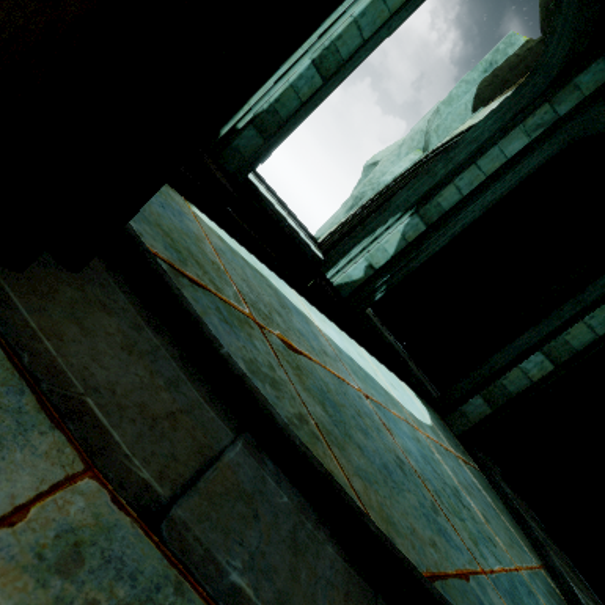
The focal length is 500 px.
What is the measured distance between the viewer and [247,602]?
39.3 inches

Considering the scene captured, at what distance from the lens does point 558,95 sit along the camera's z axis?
29.1 ft

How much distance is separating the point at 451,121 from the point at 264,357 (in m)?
11.3

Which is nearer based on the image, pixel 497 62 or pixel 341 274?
pixel 341 274

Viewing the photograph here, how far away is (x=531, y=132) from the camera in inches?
357

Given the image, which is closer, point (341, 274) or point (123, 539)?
point (123, 539)

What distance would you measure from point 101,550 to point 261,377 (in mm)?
1570

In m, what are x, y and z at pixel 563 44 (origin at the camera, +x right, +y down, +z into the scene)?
(4.17, -4.06, 8.95)

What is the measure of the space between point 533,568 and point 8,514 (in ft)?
19.8

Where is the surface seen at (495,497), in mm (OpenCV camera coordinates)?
(2792, 2848, 7153)

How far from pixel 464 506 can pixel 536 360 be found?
4818 mm

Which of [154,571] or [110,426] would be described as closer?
[154,571]

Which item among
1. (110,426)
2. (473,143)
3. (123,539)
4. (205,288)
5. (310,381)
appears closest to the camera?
(123,539)

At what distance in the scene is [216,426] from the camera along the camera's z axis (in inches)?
57.7

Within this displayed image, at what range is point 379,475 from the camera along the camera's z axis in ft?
9.33

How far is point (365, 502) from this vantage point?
2.30m

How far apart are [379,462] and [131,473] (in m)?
2.31

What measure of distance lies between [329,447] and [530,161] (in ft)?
27.9

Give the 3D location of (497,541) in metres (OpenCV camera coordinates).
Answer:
(1.83, 2.26, 4.59)

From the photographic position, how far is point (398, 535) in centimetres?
236

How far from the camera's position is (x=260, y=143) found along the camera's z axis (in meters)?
8.21

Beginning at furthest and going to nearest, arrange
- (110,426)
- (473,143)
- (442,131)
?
(442,131) → (473,143) → (110,426)

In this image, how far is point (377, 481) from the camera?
107 inches
